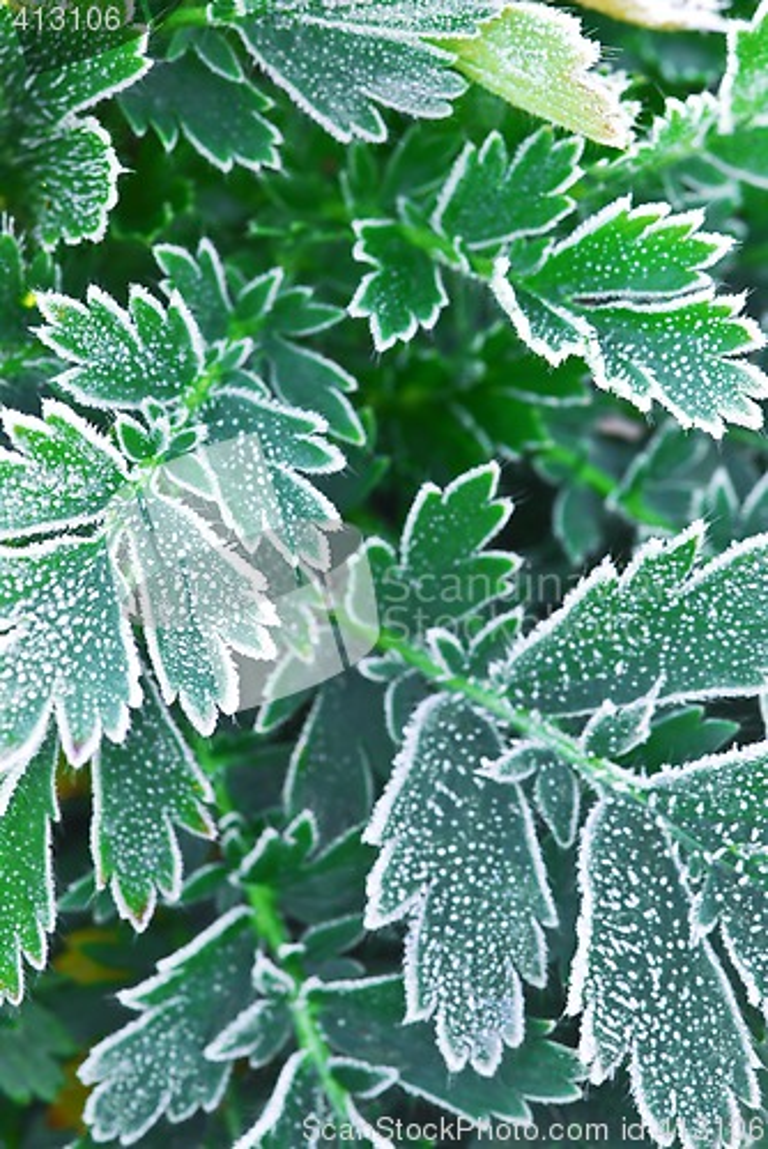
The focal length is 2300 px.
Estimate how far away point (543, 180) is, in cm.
27.1
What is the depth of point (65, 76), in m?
0.266
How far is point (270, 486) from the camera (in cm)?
25.2
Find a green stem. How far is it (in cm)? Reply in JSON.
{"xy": [516, 720], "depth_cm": 26.7}
